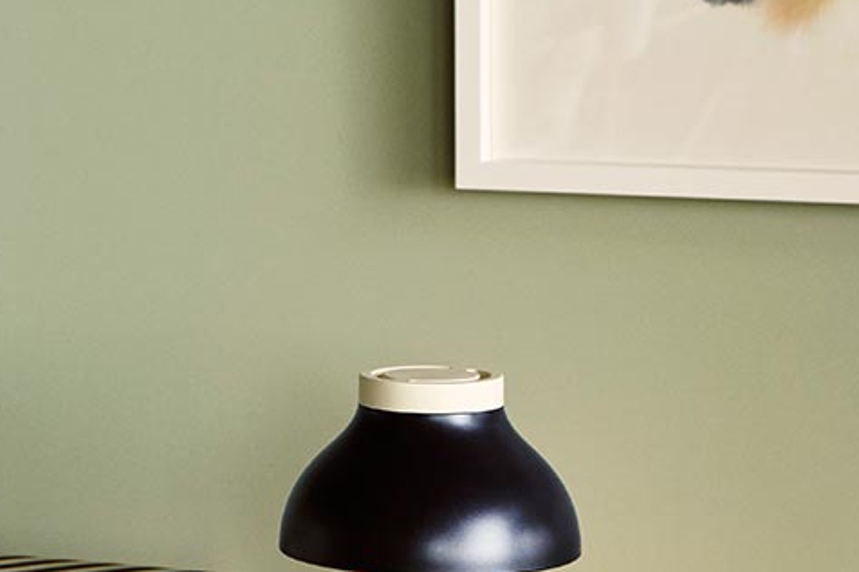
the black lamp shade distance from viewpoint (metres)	1.7
